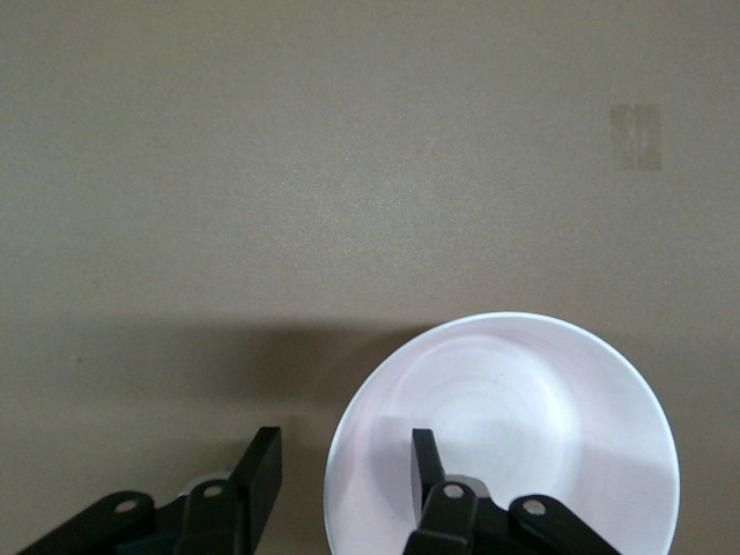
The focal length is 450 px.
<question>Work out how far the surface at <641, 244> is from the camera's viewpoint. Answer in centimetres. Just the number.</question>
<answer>19.3</answer>
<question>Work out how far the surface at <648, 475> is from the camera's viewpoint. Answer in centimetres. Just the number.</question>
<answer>16.0</answer>
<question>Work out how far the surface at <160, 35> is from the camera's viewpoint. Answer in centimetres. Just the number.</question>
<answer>17.9</answer>
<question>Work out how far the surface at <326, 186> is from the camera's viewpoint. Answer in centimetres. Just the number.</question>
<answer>18.4</answer>
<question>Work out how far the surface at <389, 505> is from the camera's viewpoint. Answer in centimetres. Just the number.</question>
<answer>18.4</answer>
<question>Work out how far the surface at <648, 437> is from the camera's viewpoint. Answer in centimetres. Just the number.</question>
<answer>15.7</answer>
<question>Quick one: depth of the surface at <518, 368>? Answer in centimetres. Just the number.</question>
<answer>18.5</answer>
